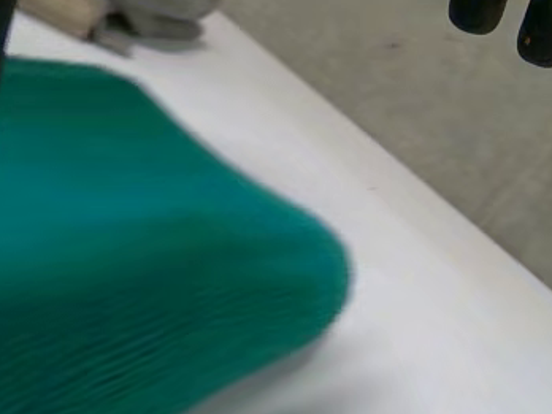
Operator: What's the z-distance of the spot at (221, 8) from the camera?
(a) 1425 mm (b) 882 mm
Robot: b
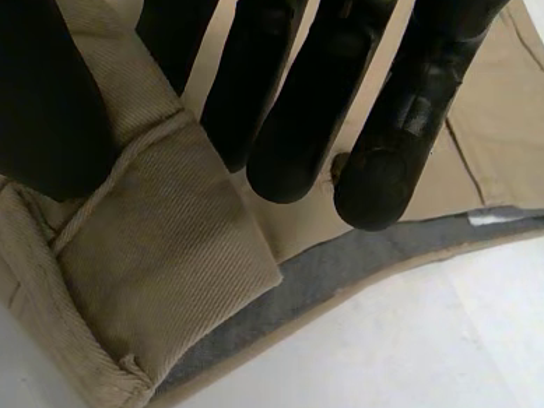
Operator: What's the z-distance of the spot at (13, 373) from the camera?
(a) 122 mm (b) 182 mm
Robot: a
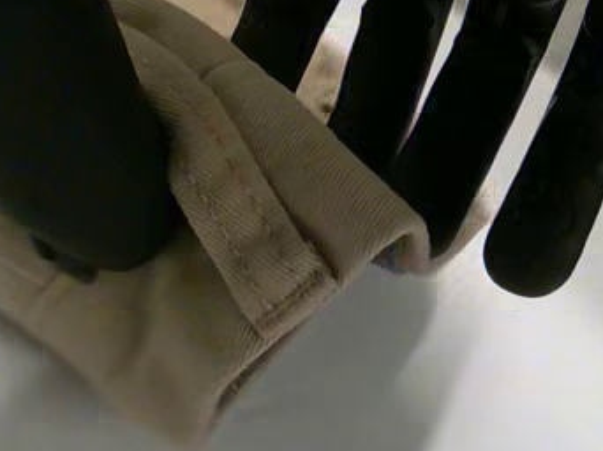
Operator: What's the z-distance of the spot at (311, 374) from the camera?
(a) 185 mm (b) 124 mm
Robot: a
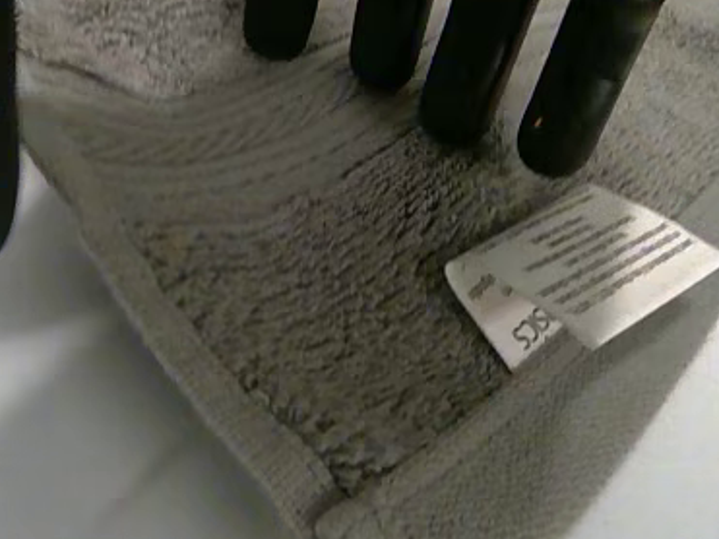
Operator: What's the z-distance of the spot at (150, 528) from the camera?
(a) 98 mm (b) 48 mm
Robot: a
